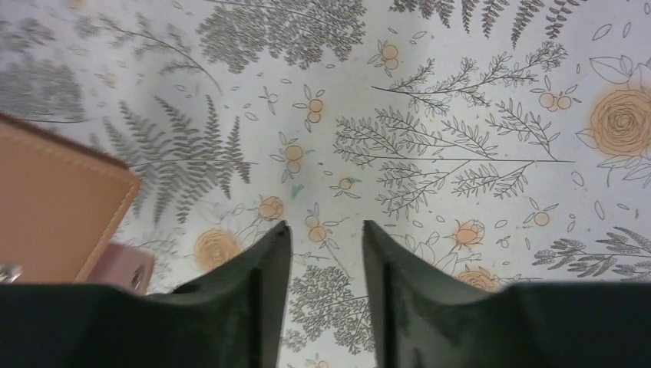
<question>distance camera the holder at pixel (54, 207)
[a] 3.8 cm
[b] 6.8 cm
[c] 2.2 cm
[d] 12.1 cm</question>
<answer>[d] 12.1 cm</answer>
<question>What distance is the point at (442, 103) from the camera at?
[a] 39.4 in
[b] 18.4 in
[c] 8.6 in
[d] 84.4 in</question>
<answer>[c] 8.6 in</answer>
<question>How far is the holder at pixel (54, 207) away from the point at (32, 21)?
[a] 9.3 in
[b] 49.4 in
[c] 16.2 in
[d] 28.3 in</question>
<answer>[a] 9.3 in</answer>
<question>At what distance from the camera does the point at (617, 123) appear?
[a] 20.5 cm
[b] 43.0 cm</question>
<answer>[a] 20.5 cm</answer>
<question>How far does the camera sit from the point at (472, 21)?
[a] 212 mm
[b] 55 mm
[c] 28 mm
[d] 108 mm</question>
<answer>[a] 212 mm</answer>
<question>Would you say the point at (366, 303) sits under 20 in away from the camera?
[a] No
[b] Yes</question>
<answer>[b] Yes</answer>
